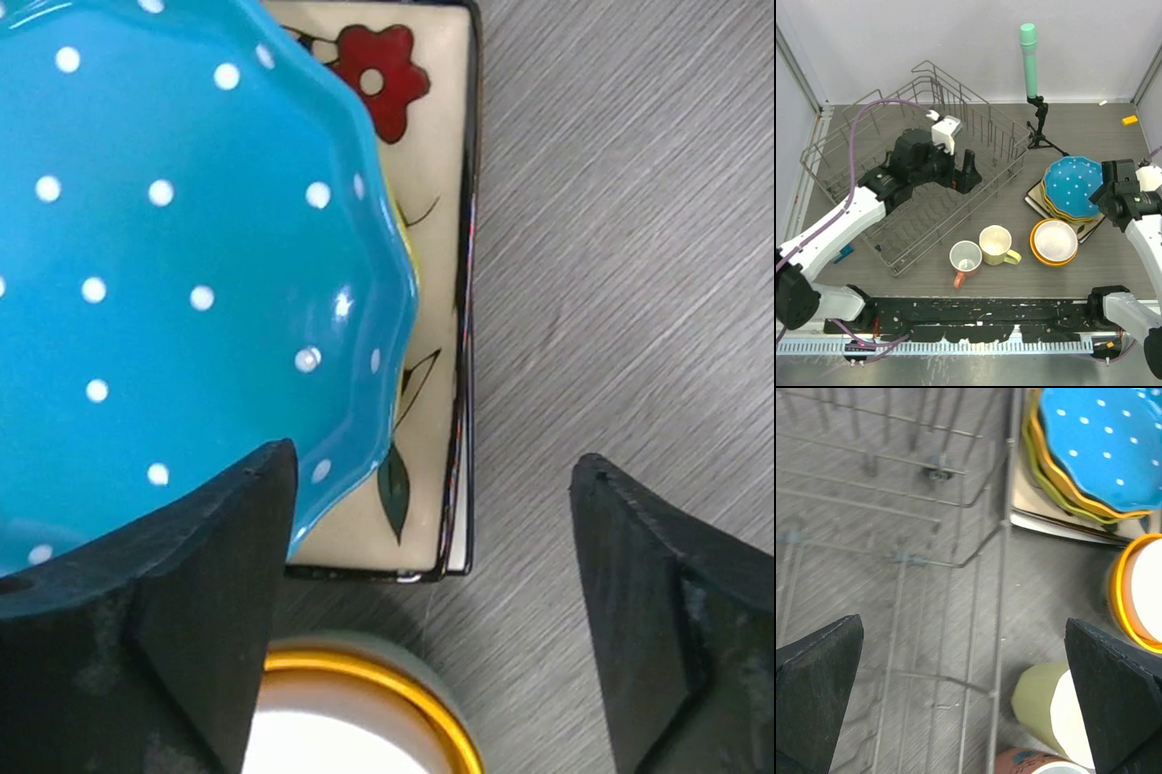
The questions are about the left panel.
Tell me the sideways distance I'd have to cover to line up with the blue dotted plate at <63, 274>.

11.7 centimeters to the left

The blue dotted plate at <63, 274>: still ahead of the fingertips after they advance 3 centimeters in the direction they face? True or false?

True

